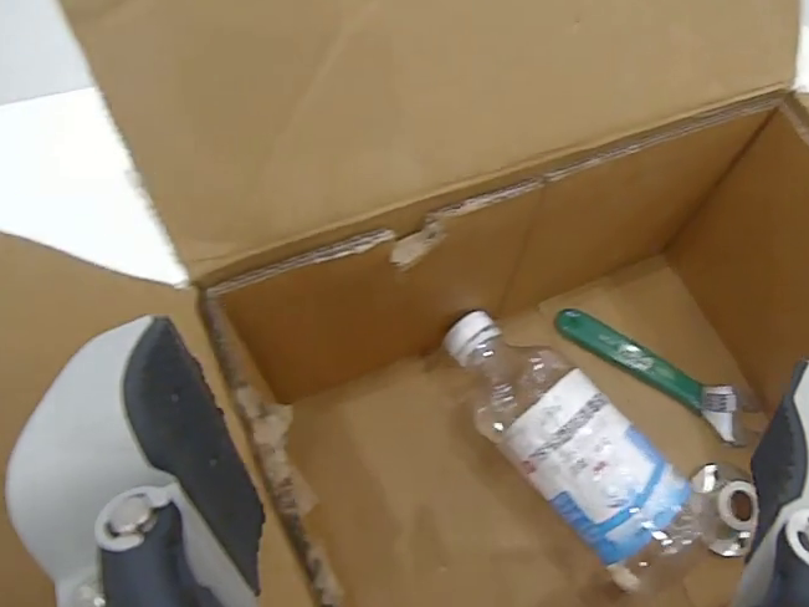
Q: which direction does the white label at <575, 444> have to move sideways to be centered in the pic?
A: Left
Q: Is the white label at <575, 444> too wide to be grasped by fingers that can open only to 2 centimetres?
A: Yes
